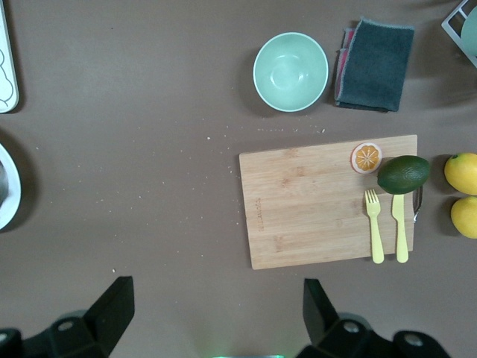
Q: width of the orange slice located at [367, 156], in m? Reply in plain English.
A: Edge to edge, the orange slice located at [367, 156] spans 0.056 m.
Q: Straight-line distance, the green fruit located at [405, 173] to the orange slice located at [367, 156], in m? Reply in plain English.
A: The 3D distance between the green fruit located at [405, 173] and the orange slice located at [367, 156] comes to 0.071 m.
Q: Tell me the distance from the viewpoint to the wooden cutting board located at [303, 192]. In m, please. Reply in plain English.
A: The camera depth at the wooden cutting board located at [303, 192] is 0.545 m.
